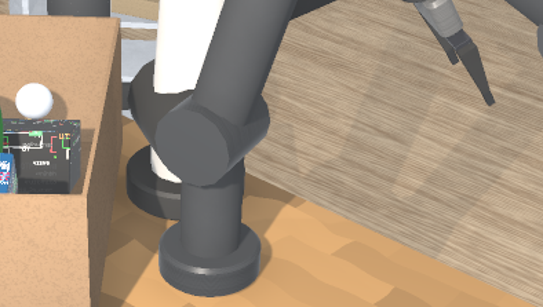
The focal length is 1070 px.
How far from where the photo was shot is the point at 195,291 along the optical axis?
3.522 feet

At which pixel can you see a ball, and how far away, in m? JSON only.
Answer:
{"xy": [33, 101], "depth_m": 1.226}

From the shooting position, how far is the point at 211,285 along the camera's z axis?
1069 mm

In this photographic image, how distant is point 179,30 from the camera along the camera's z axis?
3.666ft

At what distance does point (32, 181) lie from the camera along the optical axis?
45.44 inches

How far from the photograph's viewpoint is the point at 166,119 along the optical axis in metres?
1.00

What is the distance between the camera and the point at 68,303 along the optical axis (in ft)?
3.18

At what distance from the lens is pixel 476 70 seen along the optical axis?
49.58 inches
